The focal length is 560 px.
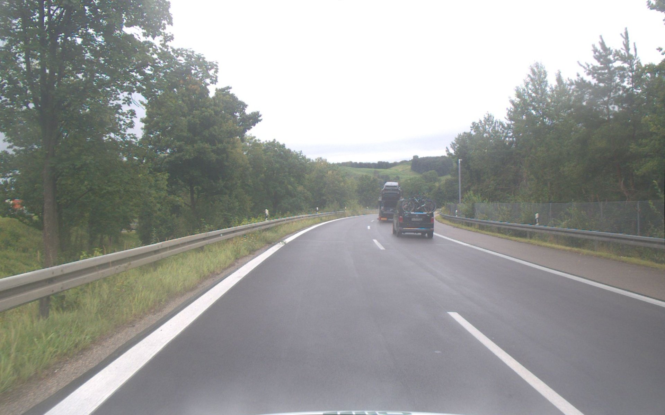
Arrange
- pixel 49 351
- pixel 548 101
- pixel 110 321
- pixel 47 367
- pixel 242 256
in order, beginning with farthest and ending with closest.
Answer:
1. pixel 548 101
2. pixel 242 256
3. pixel 110 321
4. pixel 49 351
5. pixel 47 367

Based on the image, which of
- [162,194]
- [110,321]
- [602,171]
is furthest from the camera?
[602,171]

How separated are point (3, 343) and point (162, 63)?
12.4 meters

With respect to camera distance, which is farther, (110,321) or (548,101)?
(548,101)

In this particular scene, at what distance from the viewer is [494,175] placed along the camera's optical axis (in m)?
57.9

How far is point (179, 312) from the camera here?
809 centimetres

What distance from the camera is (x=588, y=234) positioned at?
21.7 metres

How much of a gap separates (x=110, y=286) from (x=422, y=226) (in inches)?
817

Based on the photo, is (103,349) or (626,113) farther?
(626,113)

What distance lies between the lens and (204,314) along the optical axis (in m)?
7.87

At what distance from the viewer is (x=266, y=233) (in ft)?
70.8

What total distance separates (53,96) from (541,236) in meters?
22.9

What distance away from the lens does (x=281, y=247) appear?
2021cm

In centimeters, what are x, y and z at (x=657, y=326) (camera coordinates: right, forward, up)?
(438, 765, -160)

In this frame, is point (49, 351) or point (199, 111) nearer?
point (49, 351)

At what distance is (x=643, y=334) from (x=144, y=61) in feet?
44.9

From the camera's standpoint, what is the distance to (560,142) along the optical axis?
31991 mm

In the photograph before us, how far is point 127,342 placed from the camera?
20.3 feet

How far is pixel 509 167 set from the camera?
5625 cm

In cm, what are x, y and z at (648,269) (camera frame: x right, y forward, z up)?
(860, 1547, -174)

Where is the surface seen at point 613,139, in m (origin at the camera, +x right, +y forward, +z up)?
(13.93, 28.25, 3.12)

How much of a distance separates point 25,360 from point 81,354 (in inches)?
23.4

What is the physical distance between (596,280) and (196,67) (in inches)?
479
